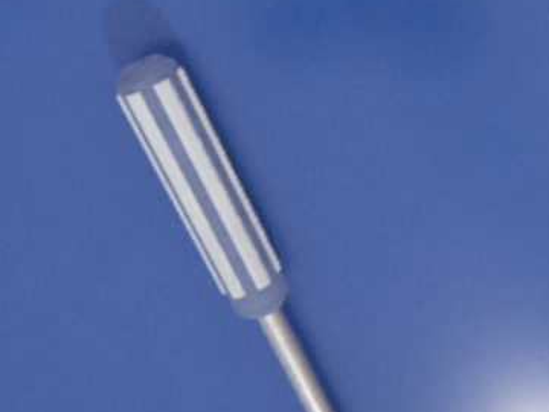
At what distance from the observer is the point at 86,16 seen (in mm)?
227

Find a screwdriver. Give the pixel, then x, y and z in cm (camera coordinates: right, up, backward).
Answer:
[226,229], at (-1.2, -0.6, -23.1)

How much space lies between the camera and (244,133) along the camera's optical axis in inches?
9.30

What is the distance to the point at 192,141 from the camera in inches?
8.72

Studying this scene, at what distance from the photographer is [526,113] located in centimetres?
22.6

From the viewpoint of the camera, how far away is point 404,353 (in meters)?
0.261
